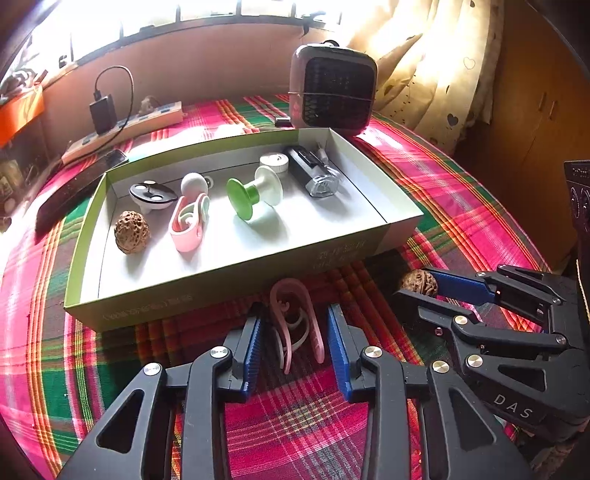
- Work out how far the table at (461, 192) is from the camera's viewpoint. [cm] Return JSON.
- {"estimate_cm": 25.1}
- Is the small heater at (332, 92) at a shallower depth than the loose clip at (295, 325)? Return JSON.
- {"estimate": false}
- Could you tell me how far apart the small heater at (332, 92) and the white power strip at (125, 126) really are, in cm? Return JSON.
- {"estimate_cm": 33.7}
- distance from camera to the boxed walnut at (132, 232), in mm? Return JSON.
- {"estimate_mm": 126}
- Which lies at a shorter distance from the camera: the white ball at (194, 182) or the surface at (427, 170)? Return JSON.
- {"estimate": "white ball at (194, 182)"}
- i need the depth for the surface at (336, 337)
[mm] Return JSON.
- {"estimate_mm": 91}
